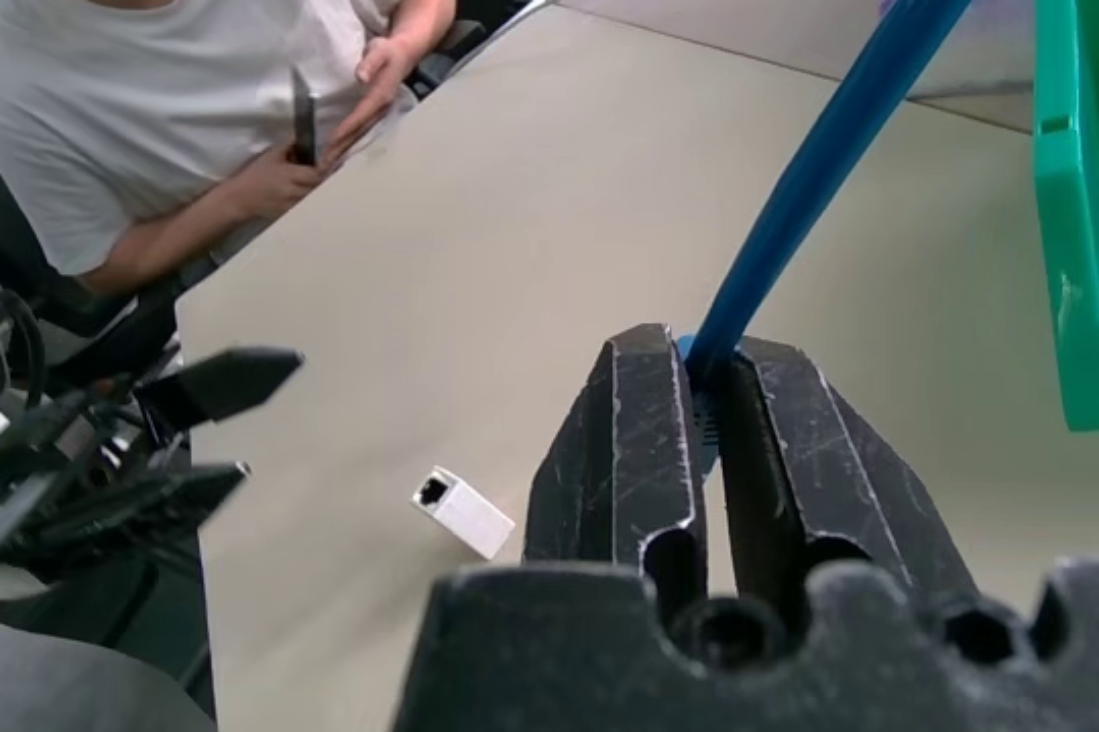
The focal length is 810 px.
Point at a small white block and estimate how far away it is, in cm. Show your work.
Position in the image: (446, 497)
Edges: (424, 482), (504, 541)
Size in the image = sqrt((504 - 424)^2 + (541 - 482)^2) = 99 px
Actual size ≈ 3.7 cm
Depth = focal length * actual size / size in the image = 810 * 3.7 / 99 = 30.3 cm
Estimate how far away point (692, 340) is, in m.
0.098
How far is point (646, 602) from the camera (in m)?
0.059
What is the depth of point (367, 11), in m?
0.985
